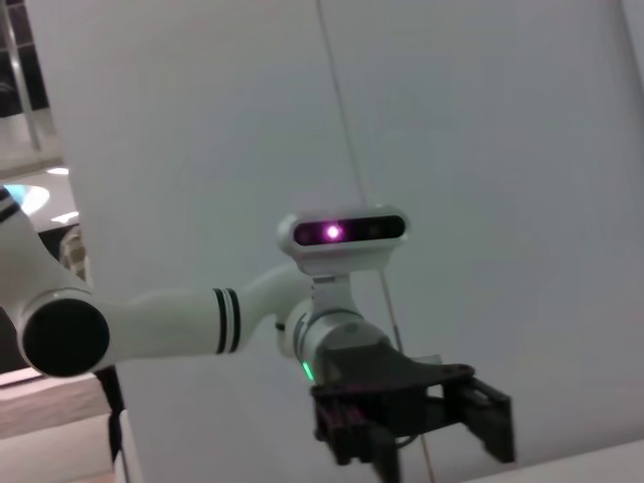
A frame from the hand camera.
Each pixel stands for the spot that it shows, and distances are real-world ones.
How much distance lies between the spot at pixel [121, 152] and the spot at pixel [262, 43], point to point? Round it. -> The vector from the spot at pixel [121, 152] to the spot at pixel [262, 43] has a length of 21 cm.
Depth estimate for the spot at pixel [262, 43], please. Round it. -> The image puts the spot at pixel [262, 43] at a depth of 73 cm.
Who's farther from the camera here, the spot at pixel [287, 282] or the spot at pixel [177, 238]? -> When the spot at pixel [287, 282] and the spot at pixel [177, 238] are compared by camera distance, the farther is the spot at pixel [177, 238].
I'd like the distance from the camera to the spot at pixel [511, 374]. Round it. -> The camera is separated from the spot at pixel [511, 374] by 75 cm.
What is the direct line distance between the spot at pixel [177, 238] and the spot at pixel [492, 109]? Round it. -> Between the spot at pixel [177, 238] and the spot at pixel [492, 109], the distance is 41 cm.
